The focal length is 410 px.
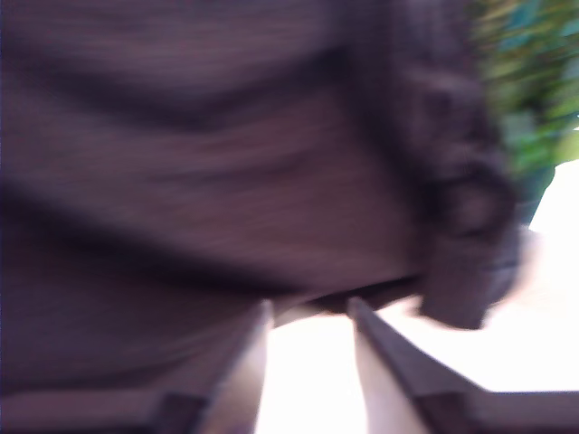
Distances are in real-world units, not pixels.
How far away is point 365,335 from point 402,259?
12.83 inches

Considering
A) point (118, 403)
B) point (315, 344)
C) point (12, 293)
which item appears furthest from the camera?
point (315, 344)

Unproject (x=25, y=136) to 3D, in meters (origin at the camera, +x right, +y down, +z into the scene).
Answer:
(-0.160, -0.047, 0.246)

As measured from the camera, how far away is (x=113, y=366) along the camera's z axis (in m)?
0.268

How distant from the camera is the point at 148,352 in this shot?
0.926ft

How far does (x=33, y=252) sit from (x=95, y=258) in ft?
0.114

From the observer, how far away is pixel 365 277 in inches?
15.67

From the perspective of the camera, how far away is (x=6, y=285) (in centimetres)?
24.4

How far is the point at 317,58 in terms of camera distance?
343 millimetres

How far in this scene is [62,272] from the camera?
0.263 meters

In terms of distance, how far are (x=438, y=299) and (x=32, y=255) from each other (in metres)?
0.342

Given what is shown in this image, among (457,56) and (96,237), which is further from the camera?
(457,56)

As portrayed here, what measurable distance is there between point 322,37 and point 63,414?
13.29 inches

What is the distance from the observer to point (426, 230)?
1.377 ft

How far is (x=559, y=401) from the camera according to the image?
0.054m

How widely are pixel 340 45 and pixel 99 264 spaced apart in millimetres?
258

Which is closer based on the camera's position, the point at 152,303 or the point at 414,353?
the point at 414,353

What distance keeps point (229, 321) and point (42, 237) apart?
14.4 cm

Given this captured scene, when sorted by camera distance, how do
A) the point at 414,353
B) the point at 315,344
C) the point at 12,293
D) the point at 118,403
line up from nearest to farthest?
the point at 118,403 → the point at 414,353 → the point at 12,293 → the point at 315,344

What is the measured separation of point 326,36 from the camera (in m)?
0.341

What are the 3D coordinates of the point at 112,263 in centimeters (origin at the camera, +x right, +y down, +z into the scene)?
(-12.3, 3.3, 28.1)

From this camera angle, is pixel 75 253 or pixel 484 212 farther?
pixel 484 212

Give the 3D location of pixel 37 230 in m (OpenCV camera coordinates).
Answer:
(-0.157, 0.009, 0.254)
